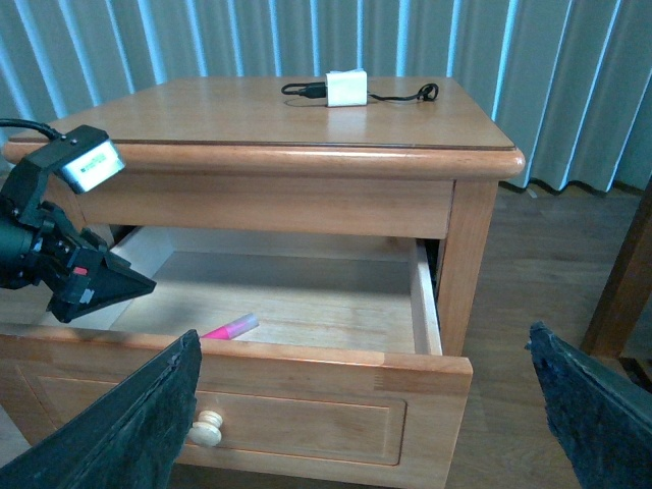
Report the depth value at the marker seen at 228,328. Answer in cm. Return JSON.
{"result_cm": 42.5}

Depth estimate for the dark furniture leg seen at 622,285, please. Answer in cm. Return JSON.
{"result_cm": 63.0}

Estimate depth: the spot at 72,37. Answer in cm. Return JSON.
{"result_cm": 138.5}

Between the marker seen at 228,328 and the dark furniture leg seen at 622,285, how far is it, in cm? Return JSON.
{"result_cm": 60.4}

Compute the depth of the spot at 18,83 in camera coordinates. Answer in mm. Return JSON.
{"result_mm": 1517}

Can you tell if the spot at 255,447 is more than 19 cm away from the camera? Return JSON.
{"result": true}

